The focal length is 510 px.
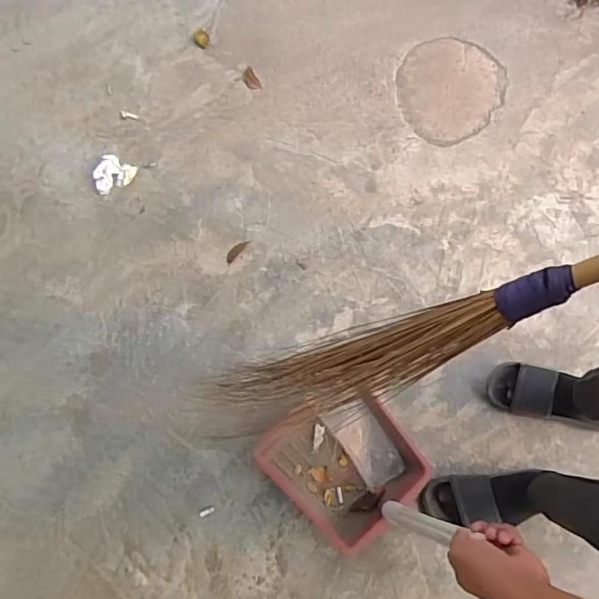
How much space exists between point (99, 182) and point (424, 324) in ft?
3.20

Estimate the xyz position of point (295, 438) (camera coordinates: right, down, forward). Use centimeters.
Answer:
(-0.7, 28.1, 104.3)

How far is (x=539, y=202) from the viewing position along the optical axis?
4.119 feet

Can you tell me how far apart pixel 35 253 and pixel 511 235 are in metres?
1.14

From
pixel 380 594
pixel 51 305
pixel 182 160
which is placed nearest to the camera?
pixel 380 594

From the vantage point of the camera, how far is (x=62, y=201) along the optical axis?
4.220 ft

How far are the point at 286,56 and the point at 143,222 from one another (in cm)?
61.7

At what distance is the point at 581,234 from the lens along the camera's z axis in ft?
4.01

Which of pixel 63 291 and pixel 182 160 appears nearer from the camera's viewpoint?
pixel 63 291

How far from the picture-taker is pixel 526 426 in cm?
108.6

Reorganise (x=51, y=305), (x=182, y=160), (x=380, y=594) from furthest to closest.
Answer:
1. (x=182, y=160)
2. (x=51, y=305)
3. (x=380, y=594)

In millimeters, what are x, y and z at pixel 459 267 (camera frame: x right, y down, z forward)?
(371, -74, 1198)

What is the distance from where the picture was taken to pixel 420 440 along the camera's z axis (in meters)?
1.08

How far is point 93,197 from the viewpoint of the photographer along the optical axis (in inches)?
50.91

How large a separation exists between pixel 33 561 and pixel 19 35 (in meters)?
1.36

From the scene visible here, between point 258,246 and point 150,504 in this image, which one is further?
point 258,246

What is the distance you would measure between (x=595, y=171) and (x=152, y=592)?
1385mm

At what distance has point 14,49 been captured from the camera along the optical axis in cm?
143.9

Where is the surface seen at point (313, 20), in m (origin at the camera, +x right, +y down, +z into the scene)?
(0.040, -0.797, 1.468)

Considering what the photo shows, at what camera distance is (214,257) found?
123.1 cm

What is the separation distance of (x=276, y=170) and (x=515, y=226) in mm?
601

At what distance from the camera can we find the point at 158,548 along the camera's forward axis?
3.382ft

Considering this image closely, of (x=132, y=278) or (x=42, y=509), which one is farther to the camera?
(x=132, y=278)
